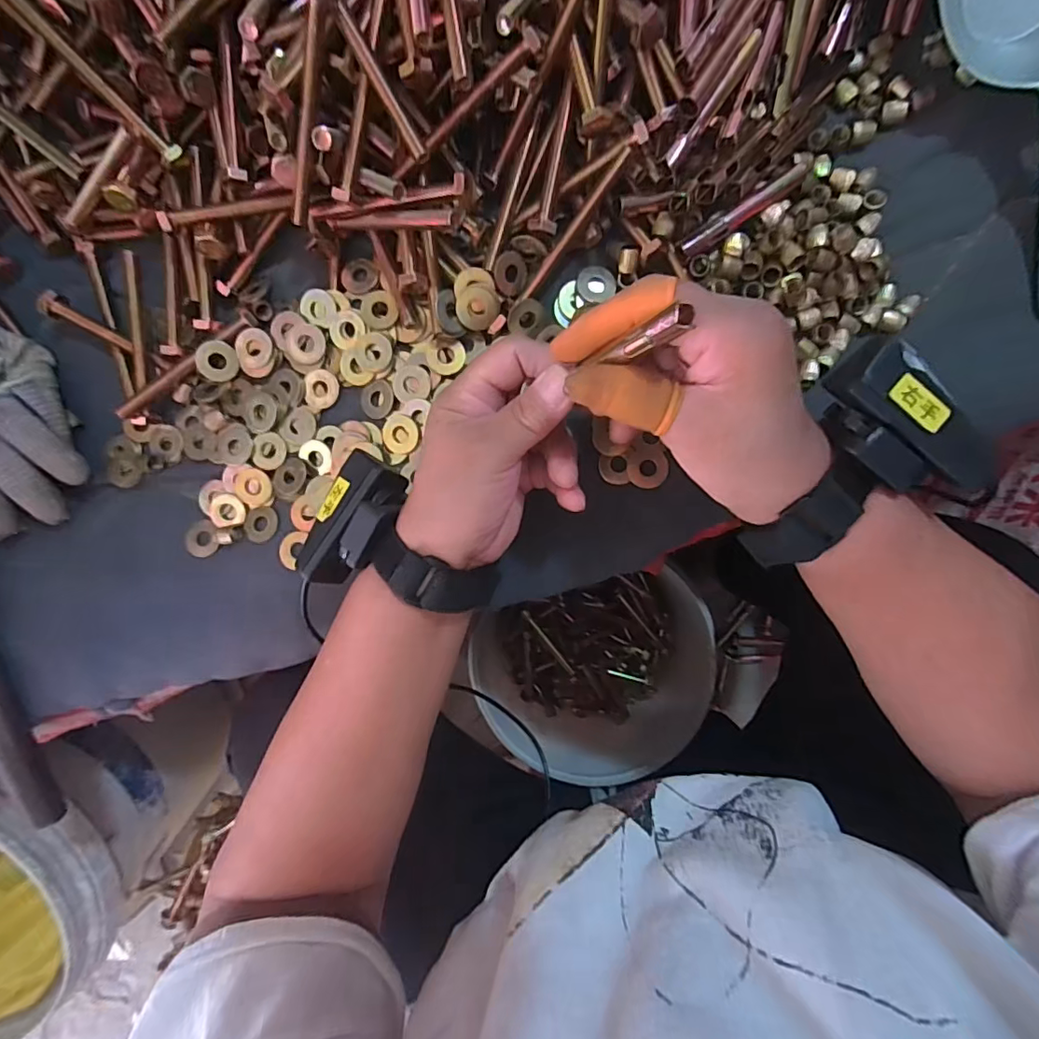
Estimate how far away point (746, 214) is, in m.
0.301
